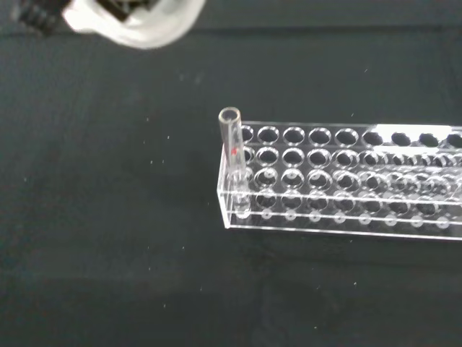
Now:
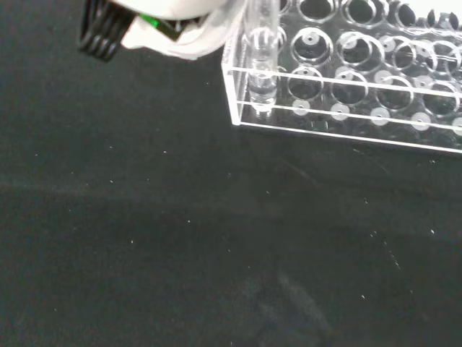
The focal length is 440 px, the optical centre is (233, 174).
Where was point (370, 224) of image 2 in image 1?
[317, 282]
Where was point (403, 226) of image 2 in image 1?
[338, 282]
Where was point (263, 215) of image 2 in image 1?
[249, 282]
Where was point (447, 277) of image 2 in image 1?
[368, 312]
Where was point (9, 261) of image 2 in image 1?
[83, 327]
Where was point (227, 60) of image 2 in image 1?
[220, 187]
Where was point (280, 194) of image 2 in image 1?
[259, 269]
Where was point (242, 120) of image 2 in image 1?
[231, 224]
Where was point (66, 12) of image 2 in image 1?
[116, 168]
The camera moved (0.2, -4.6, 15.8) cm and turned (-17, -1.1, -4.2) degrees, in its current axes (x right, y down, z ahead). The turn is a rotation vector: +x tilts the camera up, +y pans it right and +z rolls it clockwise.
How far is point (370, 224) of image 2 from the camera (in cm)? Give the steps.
Match in image 1: (317, 282)
Lens distortion: small
With the camera's turn undone = (317, 282) rotated by (17, 1.1, 4.2) degrees = (320, 156)
Disparity in y = 156 - 224 = -68 px
Pixels from centre = 156 - 174 = -18 px
Depth = (focal length * move down - pixels from centre * move ahead) / disparity = (440 * (-4.6) - (-18) * 15.8) / (-68) = (-2024 - (-284.4)) / (-68) = -1739.6 / (-68) = 25.6 cm
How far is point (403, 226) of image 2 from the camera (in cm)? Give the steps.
Match in image 1: (338, 282)
Lens distortion: small
With the camera's turn undone = (338, 282) rotated by (17, 1.1, 4.2) degrees = (340, 157)
Disparity in y = 157 - 226 = -69 px
Pixels from centre = 157 - 174 = -17 px
Depth = (focal length * move down - pixels from centre * move ahead) / disparity = (440 * (-4.6) - (-17) * 15.8) / (-69) = (-2024 - (-268.6)) / (-69) = -1755.4 / (-69) = 25.4 cm
